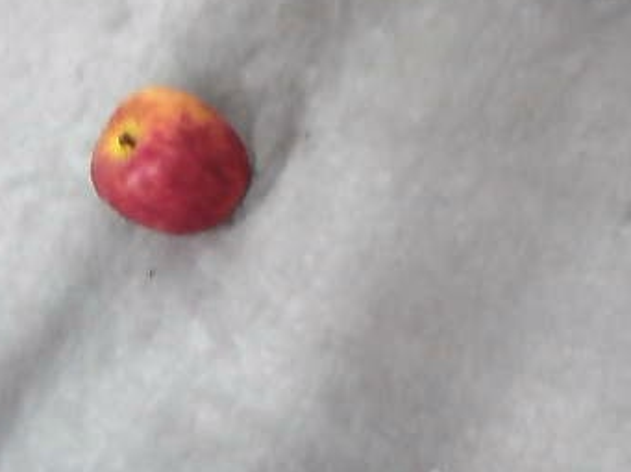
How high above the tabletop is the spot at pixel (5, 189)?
0.0 centimeters

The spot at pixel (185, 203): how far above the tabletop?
3.9 centimeters

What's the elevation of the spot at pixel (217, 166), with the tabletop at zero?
3.4 centimeters

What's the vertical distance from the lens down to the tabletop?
31.6 centimeters

